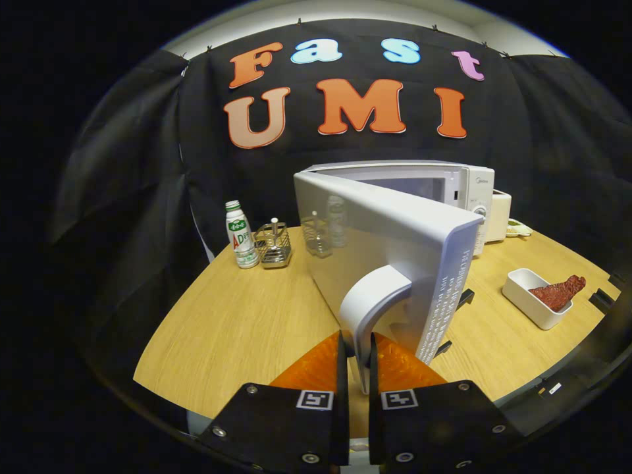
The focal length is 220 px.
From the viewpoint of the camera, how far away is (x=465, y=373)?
0.17m

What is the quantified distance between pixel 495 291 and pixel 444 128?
79.8 cm

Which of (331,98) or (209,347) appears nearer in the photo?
(209,347)

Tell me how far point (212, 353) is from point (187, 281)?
72.9 centimetres

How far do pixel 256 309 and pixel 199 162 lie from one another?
32.74 inches

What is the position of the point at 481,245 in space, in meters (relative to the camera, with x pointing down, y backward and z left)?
(0.019, -0.411, -0.397)

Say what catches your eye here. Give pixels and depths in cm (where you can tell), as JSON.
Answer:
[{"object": "white-and-green drink bottle", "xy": [242, 236], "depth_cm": 52.4}, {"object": "white microwave", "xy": [454, 187], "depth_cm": 37.2}, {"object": "white rectangular dish", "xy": [533, 299], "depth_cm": 19.9}, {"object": "small wire rack", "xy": [273, 245]}, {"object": "white appliance", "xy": [498, 215], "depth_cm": 42.7}, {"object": "wooden table", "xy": [243, 322], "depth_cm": 35.6}]

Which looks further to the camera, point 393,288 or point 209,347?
point 209,347

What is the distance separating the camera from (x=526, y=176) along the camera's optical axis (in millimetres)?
680

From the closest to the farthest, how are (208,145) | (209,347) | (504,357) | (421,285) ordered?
1. (421,285)
2. (504,357)
3. (209,347)
4. (208,145)

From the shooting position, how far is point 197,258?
948 millimetres

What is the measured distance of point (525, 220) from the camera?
777 millimetres

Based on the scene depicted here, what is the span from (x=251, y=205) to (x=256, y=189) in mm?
90

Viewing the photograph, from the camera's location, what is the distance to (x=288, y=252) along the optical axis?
1.855 feet

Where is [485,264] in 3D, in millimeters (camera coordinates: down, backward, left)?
(72, -382, -387)

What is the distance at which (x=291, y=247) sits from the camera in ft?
2.10

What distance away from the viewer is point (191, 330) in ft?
1.11

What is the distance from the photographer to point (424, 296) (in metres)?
0.10
